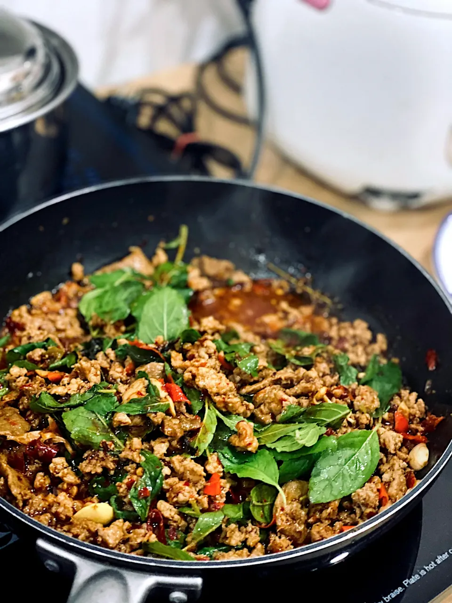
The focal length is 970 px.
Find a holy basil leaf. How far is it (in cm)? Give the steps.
Position in the image: (344, 467)
Edges: (310, 501), (376, 435)
Span in the image = √((376 − 310)² + (501 − 435)²) = 93 px
Physical span ≈ 4.8 cm
Depth = focal length × physical span ÷ span in the image = 970 × 4.8 ÷ 93 = 50.1 cm
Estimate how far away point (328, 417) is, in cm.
51.1
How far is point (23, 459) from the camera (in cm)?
50.6
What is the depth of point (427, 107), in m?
0.639
